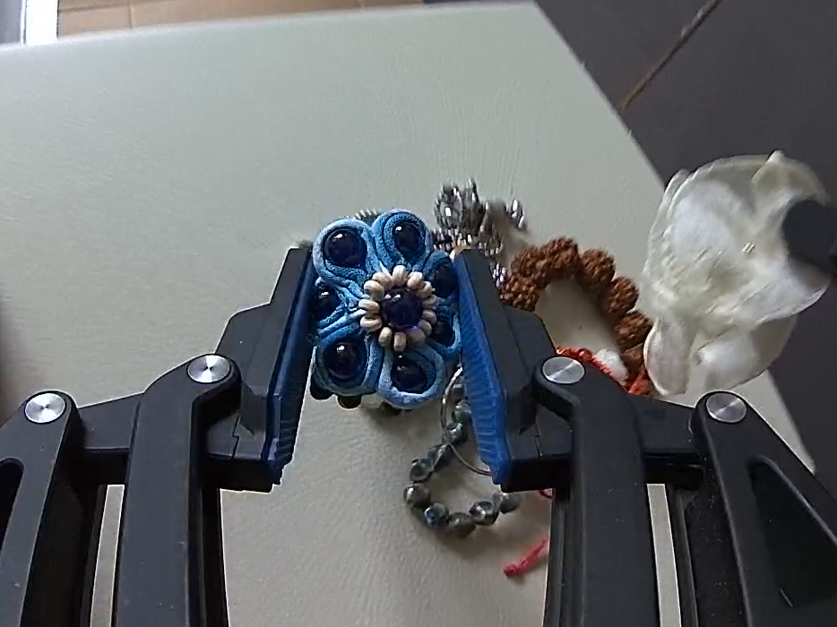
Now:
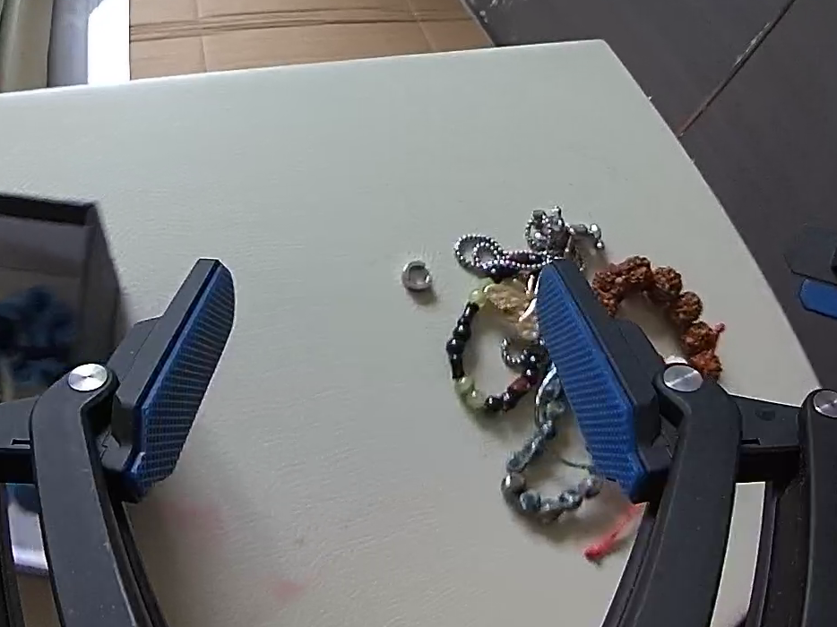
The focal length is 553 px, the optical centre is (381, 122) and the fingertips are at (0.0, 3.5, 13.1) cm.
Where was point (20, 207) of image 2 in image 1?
out of view
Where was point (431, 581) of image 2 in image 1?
[325, 602]
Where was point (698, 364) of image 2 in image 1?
[632, 358]
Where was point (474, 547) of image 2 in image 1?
[376, 565]
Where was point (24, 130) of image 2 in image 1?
out of view
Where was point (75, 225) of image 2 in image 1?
out of view
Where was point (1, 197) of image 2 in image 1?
out of view
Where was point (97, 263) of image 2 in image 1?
out of view
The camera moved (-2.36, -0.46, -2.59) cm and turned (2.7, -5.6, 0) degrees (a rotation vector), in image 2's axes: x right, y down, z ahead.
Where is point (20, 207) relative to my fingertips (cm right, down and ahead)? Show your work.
Match in image 1: out of view, so can't triangulate
Estimated depth ~ 14.7 cm
Right of the camera ~ -11.5 cm
Down from the camera ~ 2.7 cm
From the fingertips = (right, down, depth) - fingertips = (-11.5, 2.7, 14.7) - (0.0, 3.5, 13.1) = (-11.5, -0.8, 1.6) cm
Would the fingertips close on that exact spot? no
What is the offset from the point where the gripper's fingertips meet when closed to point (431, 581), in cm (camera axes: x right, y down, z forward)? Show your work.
Match in image 1: (325, 602)
Lens distortion: too large to triangulate
Estimated depth ~ 14.7 cm
Right of the camera ~ 1.8 cm
Down from the camera ~ 16.5 cm
From the fingertips = (right, down, depth) - fingertips = (1.8, 16.5, 14.7) - (0.0, 3.5, 13.1) = (1.8, 13.0, 1.6) cm
Would the fingertips close on that exact spot? no
